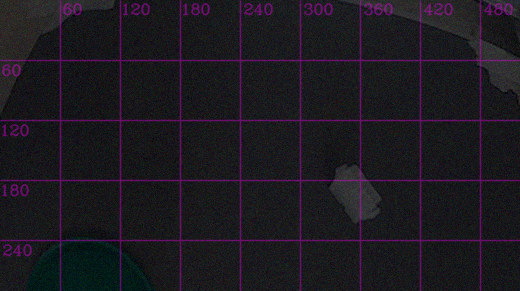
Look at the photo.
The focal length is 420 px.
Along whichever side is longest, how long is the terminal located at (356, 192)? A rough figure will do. ~32 millimeters
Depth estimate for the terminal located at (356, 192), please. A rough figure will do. ~204 millimeters
